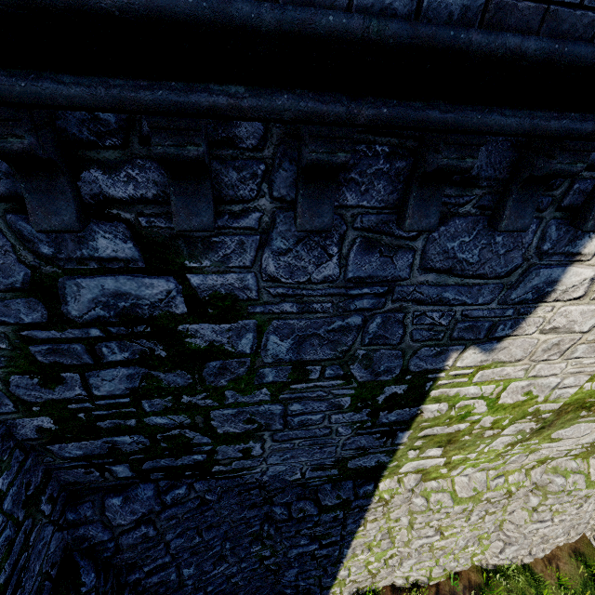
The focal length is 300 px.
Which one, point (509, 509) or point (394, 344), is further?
point (509, 509)

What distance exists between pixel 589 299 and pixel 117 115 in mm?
5746

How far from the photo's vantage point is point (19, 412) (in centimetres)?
370

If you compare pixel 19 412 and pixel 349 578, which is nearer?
pixel 19 412

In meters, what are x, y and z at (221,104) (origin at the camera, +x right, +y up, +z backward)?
(-0.44, 1.13, -1.74)

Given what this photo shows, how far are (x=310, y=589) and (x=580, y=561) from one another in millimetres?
9713

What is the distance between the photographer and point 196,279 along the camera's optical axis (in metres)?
2.93

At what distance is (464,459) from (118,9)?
29.3 feet

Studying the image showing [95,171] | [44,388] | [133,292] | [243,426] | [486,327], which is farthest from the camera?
[243,426]

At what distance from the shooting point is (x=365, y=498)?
690 cm

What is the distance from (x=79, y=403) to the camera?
3.76 meters

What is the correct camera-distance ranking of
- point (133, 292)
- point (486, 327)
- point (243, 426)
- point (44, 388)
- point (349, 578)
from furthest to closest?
point (349, 578)
point (243, 426)
point (486, 327)
point (44, 388)
point (133, 292)

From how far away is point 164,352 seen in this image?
346 cm

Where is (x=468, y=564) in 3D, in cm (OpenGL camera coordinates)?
(567, -889, -989)

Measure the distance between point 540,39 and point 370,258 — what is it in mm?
1869

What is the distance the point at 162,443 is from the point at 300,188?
14.4ft

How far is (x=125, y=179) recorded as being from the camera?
2.30 meters

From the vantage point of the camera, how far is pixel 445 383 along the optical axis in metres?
4.80

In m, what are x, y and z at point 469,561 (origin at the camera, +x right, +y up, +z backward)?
(5.57, -8.55, -9.66)

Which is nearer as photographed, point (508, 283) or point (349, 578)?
point (508, 283)

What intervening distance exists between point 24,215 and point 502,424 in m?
8.05

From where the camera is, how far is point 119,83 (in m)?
1.63

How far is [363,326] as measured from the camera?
146 inches
